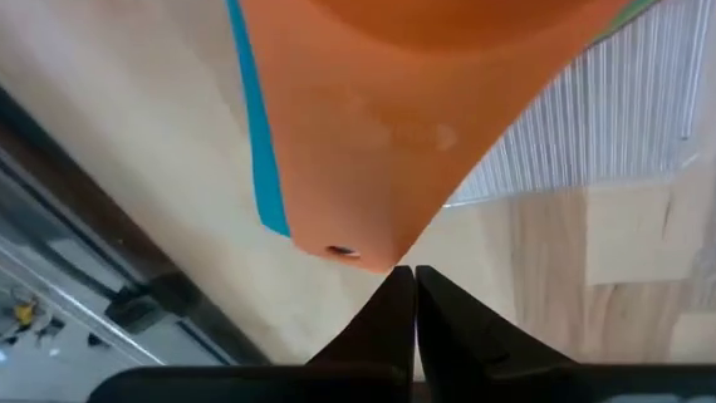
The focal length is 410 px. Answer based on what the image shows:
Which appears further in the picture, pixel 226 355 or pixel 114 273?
pixel 226 355

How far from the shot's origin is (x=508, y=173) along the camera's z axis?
0.159m

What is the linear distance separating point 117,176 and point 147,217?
28 mm

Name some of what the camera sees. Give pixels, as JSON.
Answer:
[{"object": "light blue cup", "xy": [260, 148]}]

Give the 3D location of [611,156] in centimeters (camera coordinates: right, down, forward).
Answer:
(9.3, -1.7, 14.6)

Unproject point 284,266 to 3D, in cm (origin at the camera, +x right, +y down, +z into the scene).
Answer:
(-4.0, 3.6, 22.6)

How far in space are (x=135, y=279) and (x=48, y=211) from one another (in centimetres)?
5.5

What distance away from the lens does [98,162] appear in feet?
0.645

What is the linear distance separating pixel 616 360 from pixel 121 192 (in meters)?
0.294

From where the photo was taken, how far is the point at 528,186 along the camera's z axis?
0.529ft

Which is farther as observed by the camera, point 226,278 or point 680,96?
point 226,278

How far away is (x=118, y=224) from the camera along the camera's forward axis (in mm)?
224

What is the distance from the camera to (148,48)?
0.495 feet

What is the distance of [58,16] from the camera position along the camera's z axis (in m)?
0.150

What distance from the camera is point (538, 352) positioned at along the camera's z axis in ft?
0.195

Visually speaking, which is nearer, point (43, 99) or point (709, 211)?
point (709, 211)

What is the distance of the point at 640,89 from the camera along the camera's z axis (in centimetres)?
12.8

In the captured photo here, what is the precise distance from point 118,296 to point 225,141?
5.55 inches
